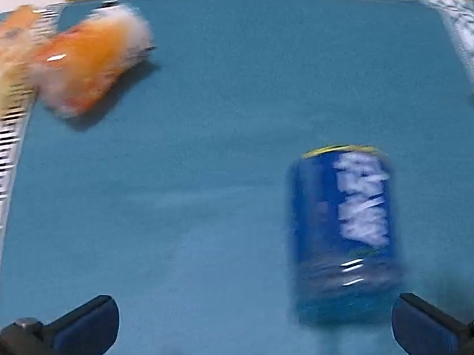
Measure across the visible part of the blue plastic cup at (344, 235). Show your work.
Physical size ≈ 5.7 cm
Opposite edges: (291, 239), (395, 233)
Size in the image = √((395 - 291)² + (239 - 233)²) = 104 px
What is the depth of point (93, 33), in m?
0.273
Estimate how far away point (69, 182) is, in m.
0.282
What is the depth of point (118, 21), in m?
0.280
